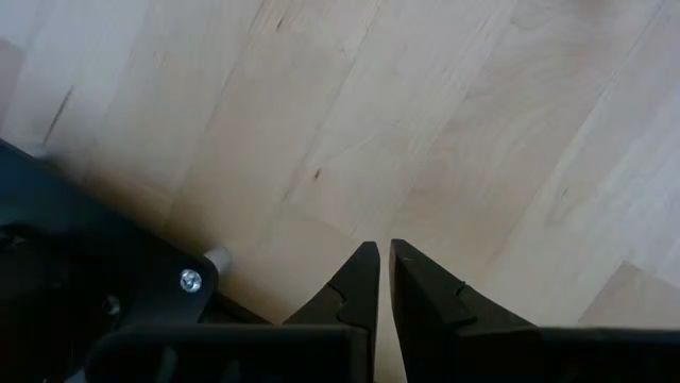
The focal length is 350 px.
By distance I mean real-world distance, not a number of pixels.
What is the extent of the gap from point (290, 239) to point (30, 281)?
0.315ft

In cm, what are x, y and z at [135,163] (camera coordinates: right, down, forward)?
(-10.0, -1.5, 16.4)

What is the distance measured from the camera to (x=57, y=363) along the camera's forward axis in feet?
0.428

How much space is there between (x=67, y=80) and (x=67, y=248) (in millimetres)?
79

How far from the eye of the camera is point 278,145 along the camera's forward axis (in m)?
0.153

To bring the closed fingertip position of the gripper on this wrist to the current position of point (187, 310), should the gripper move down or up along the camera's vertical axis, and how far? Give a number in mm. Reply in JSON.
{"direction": "down", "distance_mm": 30}

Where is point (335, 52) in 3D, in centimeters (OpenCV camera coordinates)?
(-0.3, -6.0, 14.4)

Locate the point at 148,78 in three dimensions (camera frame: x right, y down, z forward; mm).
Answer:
(-89, -53, 156)

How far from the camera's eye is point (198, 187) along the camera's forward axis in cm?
16.2

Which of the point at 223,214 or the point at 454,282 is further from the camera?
the point at 223,214

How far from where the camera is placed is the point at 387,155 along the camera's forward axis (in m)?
0.148

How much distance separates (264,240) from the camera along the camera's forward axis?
162mm

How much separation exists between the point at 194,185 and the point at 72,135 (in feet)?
0.218

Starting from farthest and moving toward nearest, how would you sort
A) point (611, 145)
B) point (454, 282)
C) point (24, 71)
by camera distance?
point (24, 71)
point (611, 145)
point (454, 282)

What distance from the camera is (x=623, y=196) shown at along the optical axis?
0.139 metres

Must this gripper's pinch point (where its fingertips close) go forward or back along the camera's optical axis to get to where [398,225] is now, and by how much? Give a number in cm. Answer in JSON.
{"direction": "forward", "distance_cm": 4.3}

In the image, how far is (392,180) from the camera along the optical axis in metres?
0.149

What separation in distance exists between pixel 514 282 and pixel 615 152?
0.217 ft

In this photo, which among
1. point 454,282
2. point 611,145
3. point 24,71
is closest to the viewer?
point 454,282

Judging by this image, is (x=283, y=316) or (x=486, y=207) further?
(x=283, y=316)

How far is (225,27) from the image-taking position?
0.484 ft

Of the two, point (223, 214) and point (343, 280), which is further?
point (223, 214)

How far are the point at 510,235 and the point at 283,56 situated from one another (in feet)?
0.406

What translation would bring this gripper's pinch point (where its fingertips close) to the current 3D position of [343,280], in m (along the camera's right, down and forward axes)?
(-0.010, -0.001, -0.036)

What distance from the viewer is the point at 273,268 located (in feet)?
0.536

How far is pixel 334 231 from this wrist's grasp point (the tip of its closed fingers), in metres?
0.049

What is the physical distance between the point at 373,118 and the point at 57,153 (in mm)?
156
